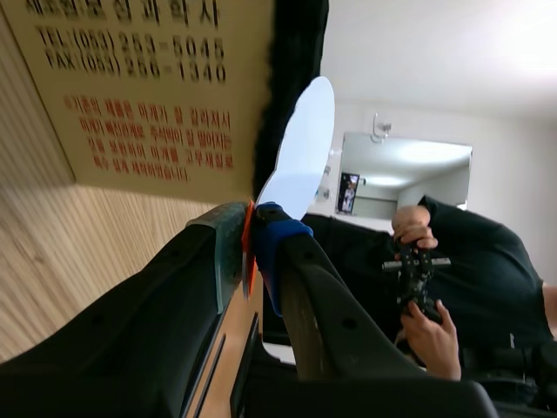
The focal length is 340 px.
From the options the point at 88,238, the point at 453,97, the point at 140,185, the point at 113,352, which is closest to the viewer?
the point at 113,352

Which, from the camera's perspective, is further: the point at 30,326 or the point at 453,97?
the point at 453,97

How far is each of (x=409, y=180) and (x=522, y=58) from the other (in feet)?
4.659

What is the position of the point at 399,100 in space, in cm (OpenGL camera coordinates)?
(78.7, 72.8, -232.3)

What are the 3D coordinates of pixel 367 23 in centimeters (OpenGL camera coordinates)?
(38.6, 84.4, -155.8)

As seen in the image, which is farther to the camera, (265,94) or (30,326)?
(30,326)

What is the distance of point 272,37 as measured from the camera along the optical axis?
10.8 centimetres

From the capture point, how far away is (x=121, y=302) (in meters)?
0.069

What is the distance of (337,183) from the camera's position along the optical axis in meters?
2.579

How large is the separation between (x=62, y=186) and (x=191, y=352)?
0.133 m

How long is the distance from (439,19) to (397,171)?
1.551m

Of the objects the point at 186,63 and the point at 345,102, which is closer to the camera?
the point at 186,63

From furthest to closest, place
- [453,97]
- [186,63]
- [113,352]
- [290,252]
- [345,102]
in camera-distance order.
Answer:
[345,102], [453,97], [186,63], [290,252], [113,352]

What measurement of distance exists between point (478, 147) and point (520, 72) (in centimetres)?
71.2

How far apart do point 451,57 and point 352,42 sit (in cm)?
49.8

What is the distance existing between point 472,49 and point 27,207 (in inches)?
75.28

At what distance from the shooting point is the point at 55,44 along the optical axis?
0.398ft

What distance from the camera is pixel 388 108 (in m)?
2.464

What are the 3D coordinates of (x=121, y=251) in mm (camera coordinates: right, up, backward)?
(-117, -32, -244)

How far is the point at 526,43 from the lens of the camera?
148.8cm

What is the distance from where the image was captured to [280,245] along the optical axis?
10.1cm

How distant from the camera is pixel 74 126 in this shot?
14.2 cm

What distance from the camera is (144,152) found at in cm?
14.3
